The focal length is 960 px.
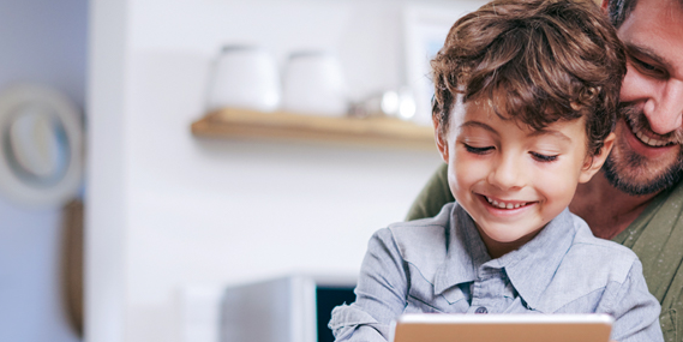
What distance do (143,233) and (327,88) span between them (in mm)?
592

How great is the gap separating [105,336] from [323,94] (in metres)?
0.82

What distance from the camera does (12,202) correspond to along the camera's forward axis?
10.7 ft

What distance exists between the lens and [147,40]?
8.19 feet

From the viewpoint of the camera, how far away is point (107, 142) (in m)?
2.50

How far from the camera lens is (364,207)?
269cm

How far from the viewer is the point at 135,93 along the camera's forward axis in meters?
2.47

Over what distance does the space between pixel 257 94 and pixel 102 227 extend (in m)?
0.53

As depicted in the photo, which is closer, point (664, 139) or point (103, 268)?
point (664, 139)

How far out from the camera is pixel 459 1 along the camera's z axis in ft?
9.35

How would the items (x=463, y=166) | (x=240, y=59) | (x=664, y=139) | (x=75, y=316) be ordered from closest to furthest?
(x=463, y=166), (x=664, y=139), (x=240, y=59), (x=75, y=316)

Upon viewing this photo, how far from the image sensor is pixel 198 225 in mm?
2511

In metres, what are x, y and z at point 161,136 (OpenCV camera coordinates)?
(-0.46, -0.09, 2.49)

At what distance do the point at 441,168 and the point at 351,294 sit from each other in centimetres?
97

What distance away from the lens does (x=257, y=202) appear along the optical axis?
2581 millimetres

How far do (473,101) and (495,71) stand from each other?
1.4 inches

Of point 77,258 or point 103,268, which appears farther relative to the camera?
point 77,258

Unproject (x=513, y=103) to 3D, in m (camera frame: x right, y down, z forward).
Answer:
(0.16, -0.06, 0.90)

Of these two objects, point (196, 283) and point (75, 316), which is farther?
point (75, 316)

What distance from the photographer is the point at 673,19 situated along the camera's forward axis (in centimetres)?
112

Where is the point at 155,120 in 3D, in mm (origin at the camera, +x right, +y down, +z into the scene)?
(-470, -127, 2490)

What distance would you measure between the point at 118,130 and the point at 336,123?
547 millimetres

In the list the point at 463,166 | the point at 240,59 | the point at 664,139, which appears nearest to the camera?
the point at 463,166
